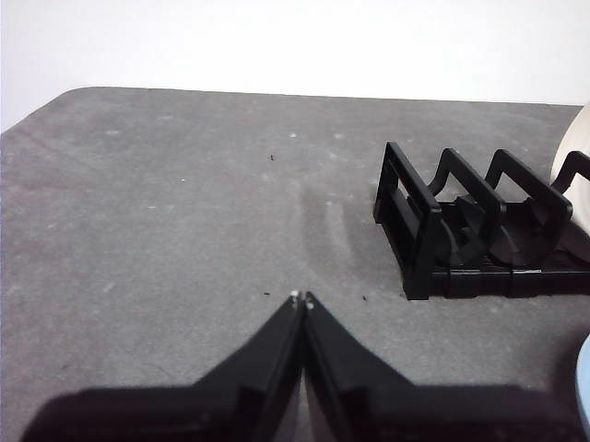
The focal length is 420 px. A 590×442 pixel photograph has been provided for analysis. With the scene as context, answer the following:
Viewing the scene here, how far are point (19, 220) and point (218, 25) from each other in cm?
45.8

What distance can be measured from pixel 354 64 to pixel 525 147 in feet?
1.01

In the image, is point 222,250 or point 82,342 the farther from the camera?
point 222,250

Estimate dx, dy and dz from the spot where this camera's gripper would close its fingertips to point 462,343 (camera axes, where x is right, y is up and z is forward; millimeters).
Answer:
(106, -54, 146)

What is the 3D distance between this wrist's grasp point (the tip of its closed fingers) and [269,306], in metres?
0.17

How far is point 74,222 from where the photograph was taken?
0.37m

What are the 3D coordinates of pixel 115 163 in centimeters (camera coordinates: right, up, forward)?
(-20.7, 6.5, 46.8)

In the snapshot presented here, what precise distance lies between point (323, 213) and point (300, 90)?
40.1 centimetres

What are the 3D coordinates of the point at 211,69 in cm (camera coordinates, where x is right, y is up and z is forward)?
(-15.3, 25.8, 71.1)

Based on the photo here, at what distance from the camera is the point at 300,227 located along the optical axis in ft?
1.25

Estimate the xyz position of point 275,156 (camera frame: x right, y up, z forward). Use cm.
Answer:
(-3.3, 8.1, 51.2)

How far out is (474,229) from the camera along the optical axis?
346 mm

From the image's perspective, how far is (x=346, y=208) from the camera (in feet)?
1.37

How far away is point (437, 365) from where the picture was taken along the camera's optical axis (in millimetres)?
262

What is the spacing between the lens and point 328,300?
11.98 inches

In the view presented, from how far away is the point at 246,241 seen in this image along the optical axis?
0.36 metres

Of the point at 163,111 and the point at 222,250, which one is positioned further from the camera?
the point at 163,111

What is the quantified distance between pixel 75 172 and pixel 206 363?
0.30 meters

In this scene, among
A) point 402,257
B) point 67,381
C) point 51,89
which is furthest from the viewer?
point 51,89

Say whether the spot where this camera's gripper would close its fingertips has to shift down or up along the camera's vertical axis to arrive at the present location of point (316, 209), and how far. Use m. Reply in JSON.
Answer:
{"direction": "up", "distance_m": 0.039}

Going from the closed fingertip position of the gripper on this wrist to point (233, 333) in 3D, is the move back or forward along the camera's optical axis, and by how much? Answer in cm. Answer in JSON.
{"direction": "forward", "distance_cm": 13.9}

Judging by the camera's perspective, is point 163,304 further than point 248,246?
No

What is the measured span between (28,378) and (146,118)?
1.427 feet

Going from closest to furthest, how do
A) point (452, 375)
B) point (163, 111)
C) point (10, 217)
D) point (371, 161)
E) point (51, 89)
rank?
point (452, 375)
point (10, 217)
point (371, 161)
point (163, 111)
point (51, 89)

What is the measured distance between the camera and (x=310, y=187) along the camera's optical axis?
45.0 centimetres

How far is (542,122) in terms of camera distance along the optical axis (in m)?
0.68

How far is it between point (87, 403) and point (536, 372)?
279 mm
